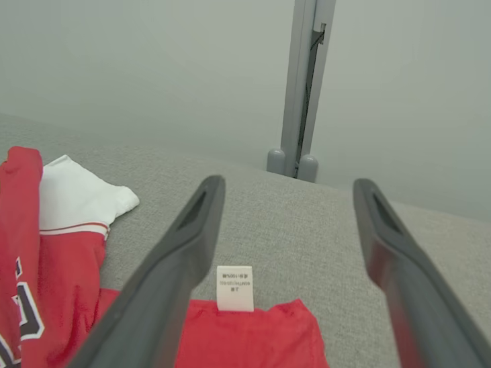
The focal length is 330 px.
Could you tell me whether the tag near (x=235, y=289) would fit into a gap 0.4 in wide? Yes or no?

no

